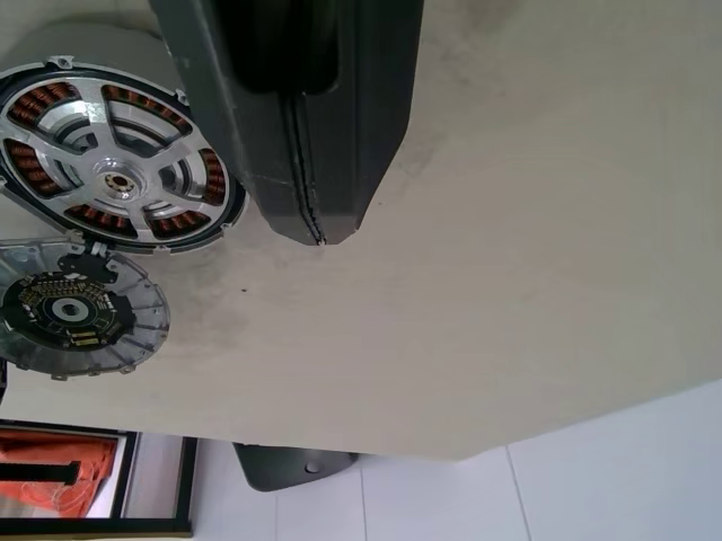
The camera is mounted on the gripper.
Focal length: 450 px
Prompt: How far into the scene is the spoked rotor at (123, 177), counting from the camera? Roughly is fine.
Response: about 159 millimetres

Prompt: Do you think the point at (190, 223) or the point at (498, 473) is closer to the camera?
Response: the point at (190, 223)

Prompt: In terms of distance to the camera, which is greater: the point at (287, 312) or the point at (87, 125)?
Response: the point at (287, 312)

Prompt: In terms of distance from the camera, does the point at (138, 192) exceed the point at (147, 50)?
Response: yes

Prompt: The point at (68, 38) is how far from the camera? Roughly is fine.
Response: about 133 millimetres

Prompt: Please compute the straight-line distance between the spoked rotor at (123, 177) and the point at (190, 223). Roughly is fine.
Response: about 32 millimetres

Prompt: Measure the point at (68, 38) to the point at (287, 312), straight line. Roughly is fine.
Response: about 202 millimetres

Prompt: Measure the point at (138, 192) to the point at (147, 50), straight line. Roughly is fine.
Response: about 49 millimetres

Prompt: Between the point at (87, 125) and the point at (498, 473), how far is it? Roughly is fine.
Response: about 784 millimetres

